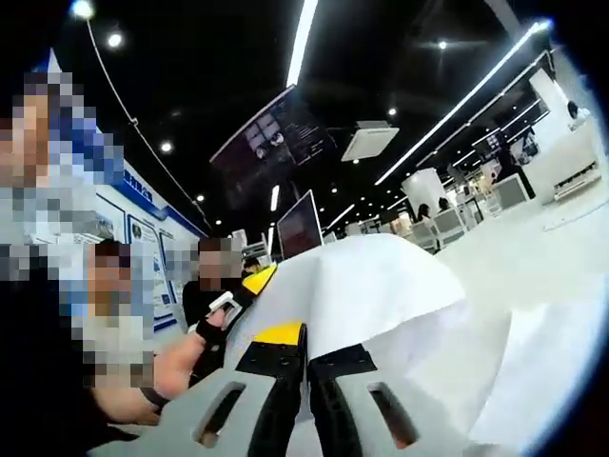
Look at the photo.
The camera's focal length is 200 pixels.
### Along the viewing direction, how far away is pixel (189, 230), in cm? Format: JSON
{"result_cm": 341.2}

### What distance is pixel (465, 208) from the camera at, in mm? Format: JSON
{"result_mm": 2495}

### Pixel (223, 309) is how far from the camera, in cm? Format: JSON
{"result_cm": 20.0}

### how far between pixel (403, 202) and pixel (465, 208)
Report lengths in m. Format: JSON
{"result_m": 3.797}

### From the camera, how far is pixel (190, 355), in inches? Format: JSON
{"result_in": 6.4}

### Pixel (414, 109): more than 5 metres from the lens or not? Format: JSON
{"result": false}

